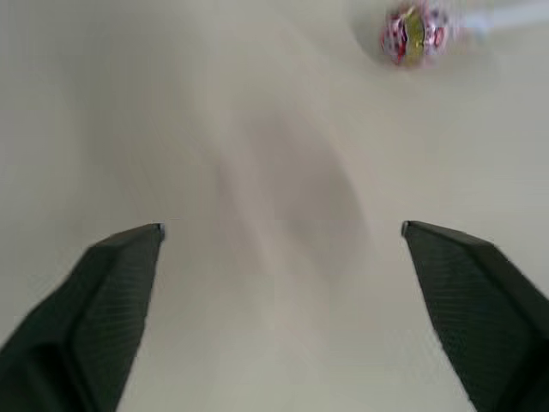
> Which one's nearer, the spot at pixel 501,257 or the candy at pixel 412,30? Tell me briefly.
The spot at pixel 501,257 is closer to the camera.
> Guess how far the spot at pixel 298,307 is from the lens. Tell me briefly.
The depth is 12.5 centimeters.
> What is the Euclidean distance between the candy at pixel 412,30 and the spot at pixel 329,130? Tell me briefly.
~6.5 centimeters
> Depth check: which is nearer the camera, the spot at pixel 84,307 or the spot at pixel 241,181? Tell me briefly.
The spot at pixel 84,307, by the look of it.
